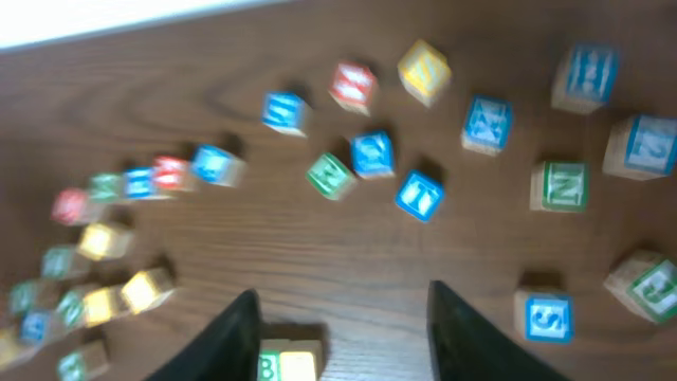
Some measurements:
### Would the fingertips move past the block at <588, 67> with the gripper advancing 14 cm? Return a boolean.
false

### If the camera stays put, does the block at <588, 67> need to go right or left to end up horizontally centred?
left

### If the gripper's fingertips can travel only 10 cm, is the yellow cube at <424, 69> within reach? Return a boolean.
false

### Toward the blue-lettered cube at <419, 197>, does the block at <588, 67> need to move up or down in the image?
down

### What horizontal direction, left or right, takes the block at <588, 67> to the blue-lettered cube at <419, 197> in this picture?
left

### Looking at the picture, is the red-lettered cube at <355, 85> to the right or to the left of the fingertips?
right

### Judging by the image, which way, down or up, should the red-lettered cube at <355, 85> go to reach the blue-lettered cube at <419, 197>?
down

